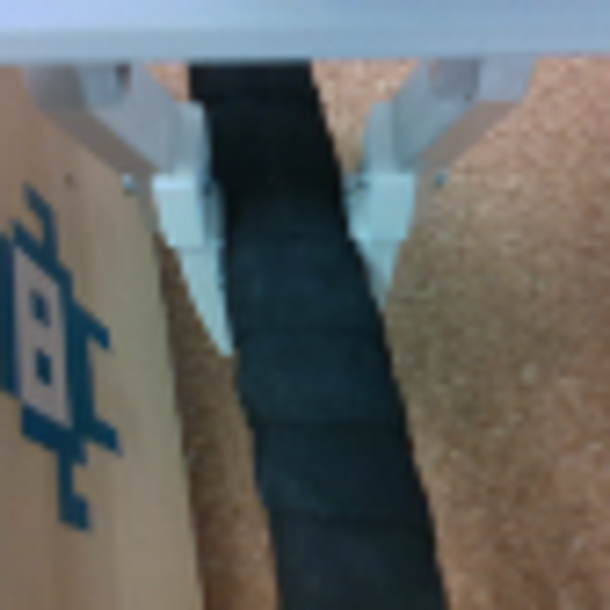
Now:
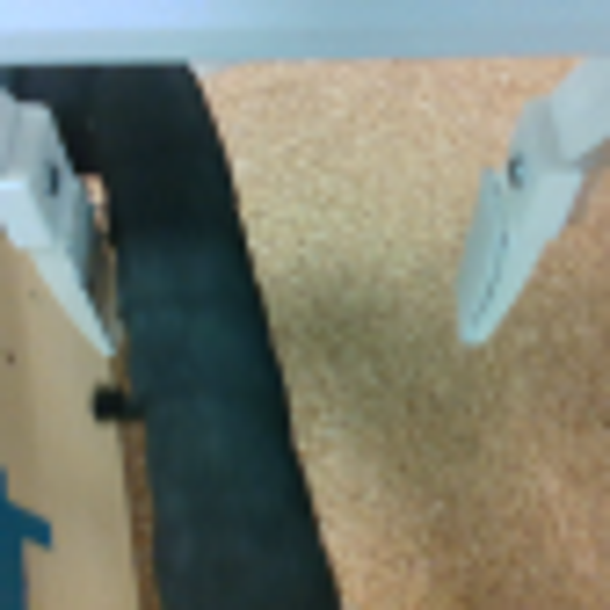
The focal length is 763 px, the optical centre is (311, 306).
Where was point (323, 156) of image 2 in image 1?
out of view
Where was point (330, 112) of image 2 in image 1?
out of view
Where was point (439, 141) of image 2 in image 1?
out of view
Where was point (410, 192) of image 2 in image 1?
out of view
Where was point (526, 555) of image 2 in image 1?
out of view
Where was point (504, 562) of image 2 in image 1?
out of view
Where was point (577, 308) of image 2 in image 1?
out of view
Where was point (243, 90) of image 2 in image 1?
out of view
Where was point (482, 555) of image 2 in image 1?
out of view
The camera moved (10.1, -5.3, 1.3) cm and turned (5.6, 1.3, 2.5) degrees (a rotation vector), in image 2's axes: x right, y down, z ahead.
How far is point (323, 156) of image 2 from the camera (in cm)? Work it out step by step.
Same point in image 1: out of view, so can't triangulate
Estimated depth ≈ 35.2 cm
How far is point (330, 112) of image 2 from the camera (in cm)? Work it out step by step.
Same point in image 1: out of view, so can't triangulate
Estimated depth ≈ 36.4 cm
